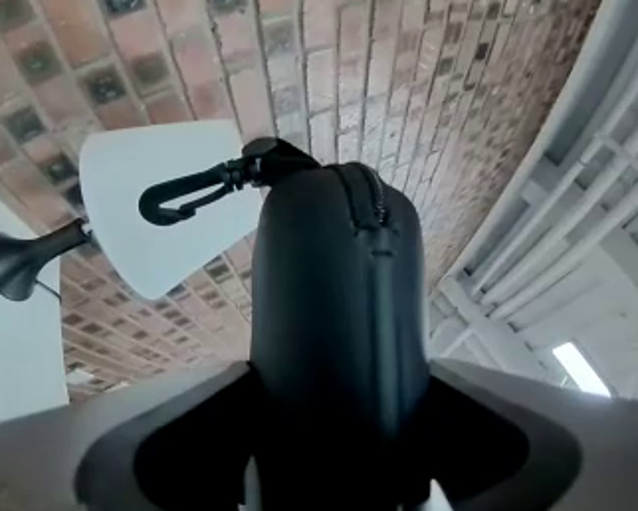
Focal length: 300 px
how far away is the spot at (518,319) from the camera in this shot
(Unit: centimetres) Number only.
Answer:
253.6
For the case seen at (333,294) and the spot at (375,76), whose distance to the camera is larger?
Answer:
spot at (375,76)
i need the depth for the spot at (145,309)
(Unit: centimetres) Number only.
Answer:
70.7
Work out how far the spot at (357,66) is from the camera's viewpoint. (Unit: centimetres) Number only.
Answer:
44.5
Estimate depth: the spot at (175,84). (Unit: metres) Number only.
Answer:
0.335
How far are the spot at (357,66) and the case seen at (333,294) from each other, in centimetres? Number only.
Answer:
49.1
